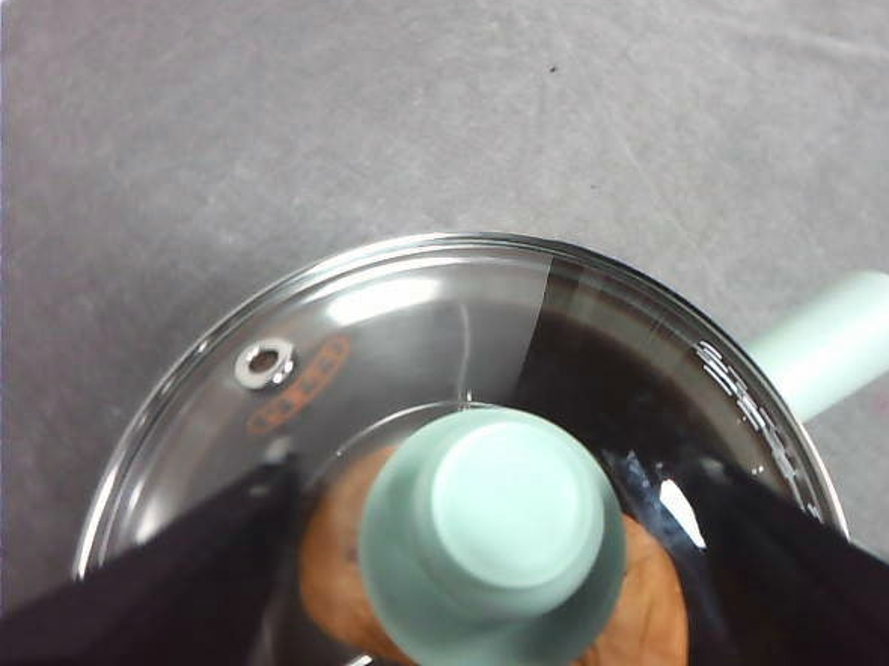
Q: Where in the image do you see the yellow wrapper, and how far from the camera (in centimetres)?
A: No yellow wrapper in view, so I can't say.
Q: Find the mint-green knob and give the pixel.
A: (507, 510)
